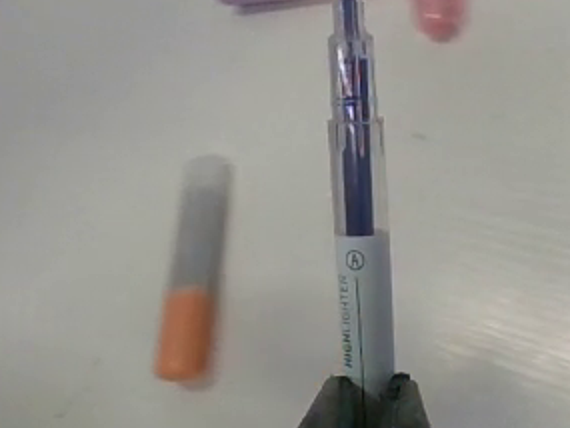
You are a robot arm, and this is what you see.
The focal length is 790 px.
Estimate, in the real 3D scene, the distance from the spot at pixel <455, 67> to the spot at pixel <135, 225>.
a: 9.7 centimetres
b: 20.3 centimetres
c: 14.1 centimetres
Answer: b
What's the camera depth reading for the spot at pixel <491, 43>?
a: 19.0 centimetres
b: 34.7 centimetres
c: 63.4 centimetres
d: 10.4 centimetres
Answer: b
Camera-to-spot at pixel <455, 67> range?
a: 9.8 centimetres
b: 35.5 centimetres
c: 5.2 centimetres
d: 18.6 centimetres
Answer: b
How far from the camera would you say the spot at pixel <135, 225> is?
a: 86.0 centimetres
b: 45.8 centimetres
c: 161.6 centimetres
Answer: b
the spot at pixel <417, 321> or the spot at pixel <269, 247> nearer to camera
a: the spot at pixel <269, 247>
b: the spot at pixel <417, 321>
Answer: b
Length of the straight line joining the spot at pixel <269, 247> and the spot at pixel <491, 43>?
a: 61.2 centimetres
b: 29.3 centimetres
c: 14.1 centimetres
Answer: c
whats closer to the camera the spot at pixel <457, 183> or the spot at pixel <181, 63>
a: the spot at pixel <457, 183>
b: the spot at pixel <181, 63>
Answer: a
